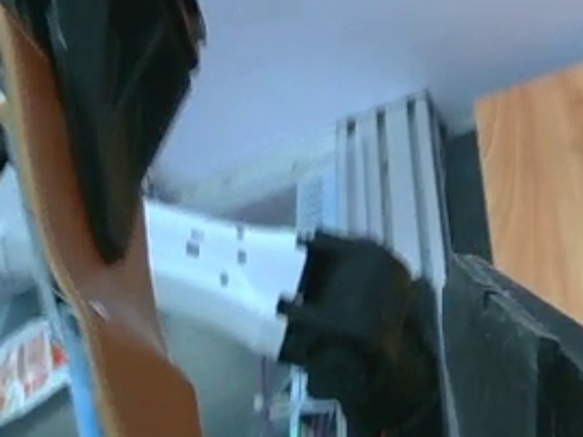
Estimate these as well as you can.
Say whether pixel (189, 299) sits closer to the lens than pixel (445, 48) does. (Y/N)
Y.
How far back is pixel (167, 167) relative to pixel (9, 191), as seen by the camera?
Approximately 366 millimeters.
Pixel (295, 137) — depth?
Approximately 895 millimeters.
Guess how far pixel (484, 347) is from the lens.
Approximately 126 millimeters.
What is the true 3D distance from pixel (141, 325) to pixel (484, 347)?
Approximately 118 millimeters.
